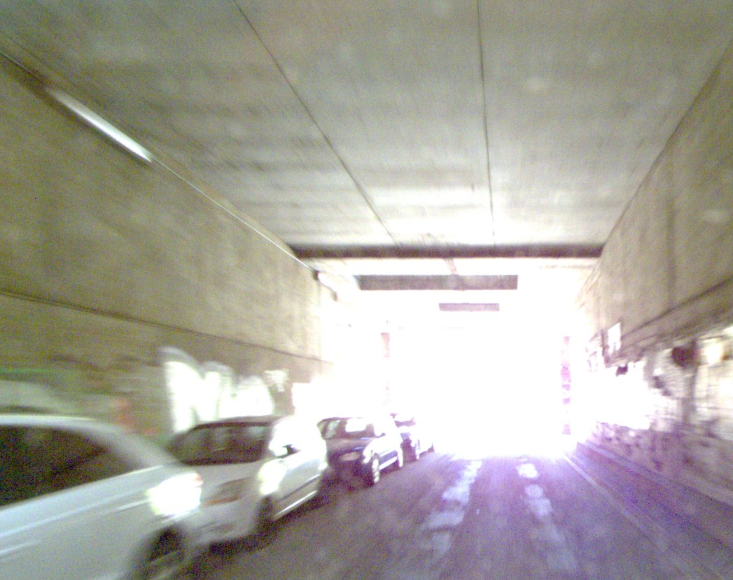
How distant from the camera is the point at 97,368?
23.7 ft

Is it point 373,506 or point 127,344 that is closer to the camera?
point 127,344

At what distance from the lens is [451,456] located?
51.0ft

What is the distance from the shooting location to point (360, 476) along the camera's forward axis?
30.9ft

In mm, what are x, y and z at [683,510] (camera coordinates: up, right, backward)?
(-2402, 3524, -4747)

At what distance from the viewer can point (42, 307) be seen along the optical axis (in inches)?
261

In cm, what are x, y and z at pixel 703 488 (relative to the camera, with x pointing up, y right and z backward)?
(-214, 375, -473)

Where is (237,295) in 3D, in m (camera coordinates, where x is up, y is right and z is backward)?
(-0.19, -2.21, -10.69)

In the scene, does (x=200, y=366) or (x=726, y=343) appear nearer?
(x=726, y=343)

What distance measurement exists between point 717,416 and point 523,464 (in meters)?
8.55

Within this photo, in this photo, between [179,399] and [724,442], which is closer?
[724,442]

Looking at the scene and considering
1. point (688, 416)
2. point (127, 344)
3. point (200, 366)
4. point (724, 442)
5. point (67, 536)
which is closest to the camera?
point (67, 536)

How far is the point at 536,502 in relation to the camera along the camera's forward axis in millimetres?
7379

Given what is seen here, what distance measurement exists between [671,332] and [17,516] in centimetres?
663

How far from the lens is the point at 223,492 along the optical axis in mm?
5723

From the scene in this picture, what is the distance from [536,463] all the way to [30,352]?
10.3 metres

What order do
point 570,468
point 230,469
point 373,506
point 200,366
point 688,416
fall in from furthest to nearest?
point 570,468 > point 200,366 > point 373,506 > point 230,469 > point 688,416

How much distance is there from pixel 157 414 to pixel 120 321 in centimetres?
137

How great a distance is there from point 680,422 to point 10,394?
7.42m

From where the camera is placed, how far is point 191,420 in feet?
28.7

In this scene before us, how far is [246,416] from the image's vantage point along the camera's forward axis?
10382 mm

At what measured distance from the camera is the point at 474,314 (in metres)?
19.2

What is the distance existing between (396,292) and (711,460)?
12105mm
